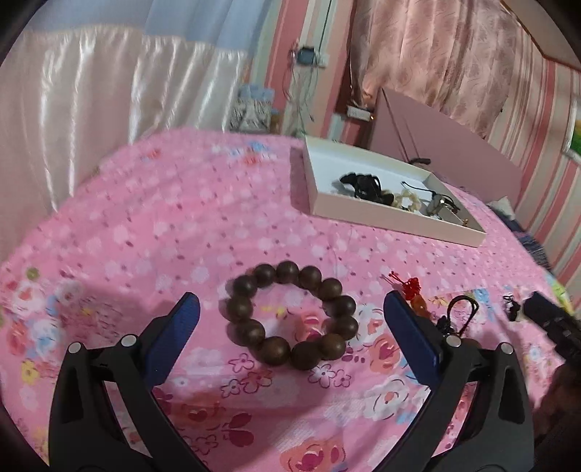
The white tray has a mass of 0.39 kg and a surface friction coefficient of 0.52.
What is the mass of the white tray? 0.39 kg
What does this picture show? A black gripper reaches over a pink floral cloth with a loop of dark beads, some small trinkets and a white tray on it, with curtains behind.
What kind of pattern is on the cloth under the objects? Flowers with leafy stems
i need the depth for the pink floral bedspread @ 163,236
(Unit: metres) approximately 0.186 m
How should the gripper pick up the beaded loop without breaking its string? Grip gently and lift slowly
